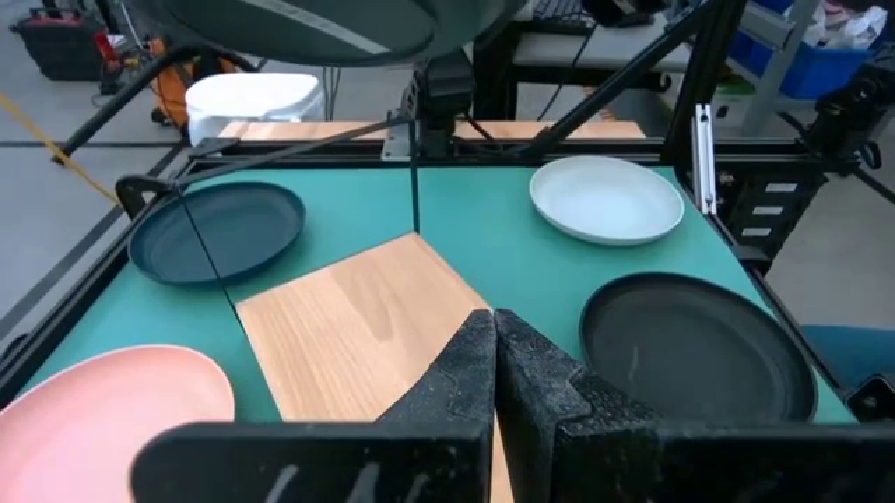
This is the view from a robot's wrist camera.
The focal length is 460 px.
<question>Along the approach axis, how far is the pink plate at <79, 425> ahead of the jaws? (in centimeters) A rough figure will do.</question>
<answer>20 centimeters</answer>
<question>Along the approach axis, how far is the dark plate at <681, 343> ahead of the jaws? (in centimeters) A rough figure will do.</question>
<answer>28 centimeters</answer>
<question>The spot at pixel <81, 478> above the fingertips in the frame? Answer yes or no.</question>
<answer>no</answer>
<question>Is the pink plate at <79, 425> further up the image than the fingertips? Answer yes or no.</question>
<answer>no</answer>
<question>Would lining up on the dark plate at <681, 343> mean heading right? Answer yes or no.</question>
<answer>yes</answer>
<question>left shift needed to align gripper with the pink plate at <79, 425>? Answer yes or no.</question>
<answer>yes</answer>
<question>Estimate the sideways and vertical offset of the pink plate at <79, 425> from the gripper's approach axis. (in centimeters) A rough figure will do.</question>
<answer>31 centimeters to the left / 20 centimeters down</answer>
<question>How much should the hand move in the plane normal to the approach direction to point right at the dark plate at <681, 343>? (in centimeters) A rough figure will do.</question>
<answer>21 centimeters to the right / 17 centimeters down</answer>
